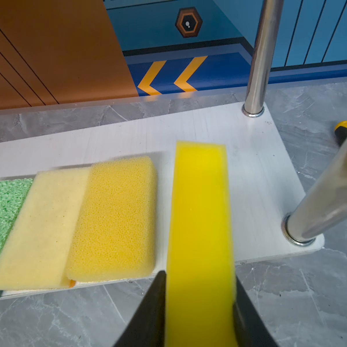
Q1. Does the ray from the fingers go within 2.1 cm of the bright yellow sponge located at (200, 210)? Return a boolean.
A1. False

